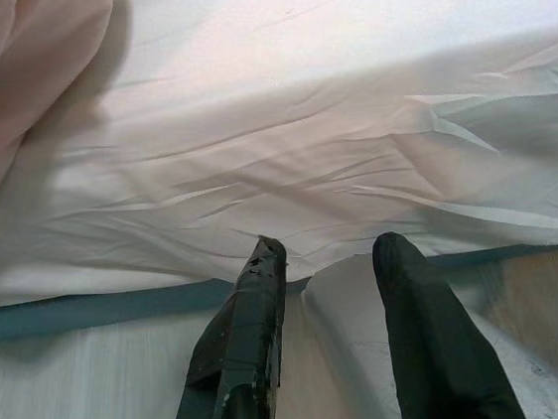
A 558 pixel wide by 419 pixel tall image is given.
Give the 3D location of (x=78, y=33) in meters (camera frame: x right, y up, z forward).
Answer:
(-0.098, 0.086, 0.201)

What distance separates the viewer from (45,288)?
13.98 inches

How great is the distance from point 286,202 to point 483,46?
13.5 centimetres

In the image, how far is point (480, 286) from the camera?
1.763 ft

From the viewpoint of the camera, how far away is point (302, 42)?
202 millimetres

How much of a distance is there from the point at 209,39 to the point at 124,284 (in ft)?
0.797

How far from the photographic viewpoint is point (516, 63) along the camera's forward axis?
193 mm

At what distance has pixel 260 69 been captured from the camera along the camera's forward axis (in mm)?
203

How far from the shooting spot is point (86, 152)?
8.80 inches

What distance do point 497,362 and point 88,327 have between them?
25.87 inches

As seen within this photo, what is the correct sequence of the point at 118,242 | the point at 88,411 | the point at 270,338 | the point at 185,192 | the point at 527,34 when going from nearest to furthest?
the point at 270,338, the point at 527,34, the point at 185,192, the point at 118,242, the point at 88,411

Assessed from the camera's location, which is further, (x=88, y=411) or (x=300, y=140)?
(x=88, y=411)

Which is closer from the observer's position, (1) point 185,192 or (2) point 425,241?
(1) point 185,192

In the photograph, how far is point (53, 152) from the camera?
8.75 inches

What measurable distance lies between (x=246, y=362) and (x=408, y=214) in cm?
23.6

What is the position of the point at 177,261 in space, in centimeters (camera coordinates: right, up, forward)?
(-8.0, -4.2, 32.1)

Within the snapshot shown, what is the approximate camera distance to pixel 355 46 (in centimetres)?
19.6

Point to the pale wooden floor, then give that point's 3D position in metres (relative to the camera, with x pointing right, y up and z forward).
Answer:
(96,393), at (-0.254, -0.258, 0.565)
